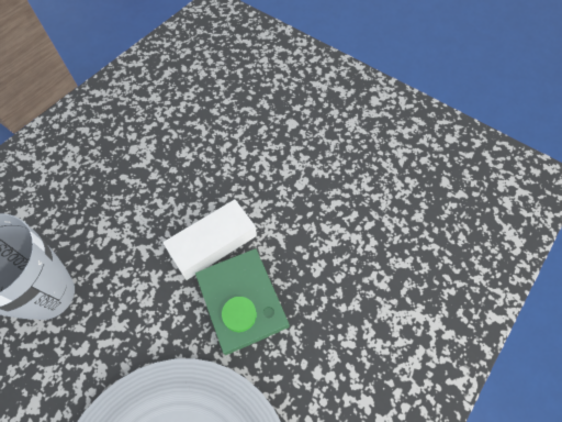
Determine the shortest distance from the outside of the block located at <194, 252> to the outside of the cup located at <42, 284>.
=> 0.118 m
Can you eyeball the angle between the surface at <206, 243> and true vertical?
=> 90°
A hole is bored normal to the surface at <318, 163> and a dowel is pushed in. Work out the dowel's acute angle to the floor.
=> 90°
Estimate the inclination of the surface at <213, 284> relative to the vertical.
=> 90°
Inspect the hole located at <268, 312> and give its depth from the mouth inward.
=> 0.005 m
